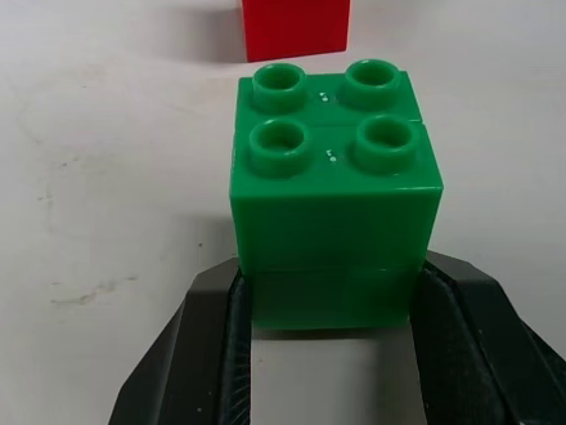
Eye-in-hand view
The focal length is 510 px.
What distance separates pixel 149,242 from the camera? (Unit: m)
0.122 m

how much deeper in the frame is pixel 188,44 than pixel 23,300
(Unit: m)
0.058 m

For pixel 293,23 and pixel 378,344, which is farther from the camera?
pixel 293,23

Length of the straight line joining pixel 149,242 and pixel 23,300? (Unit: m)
0.031 m

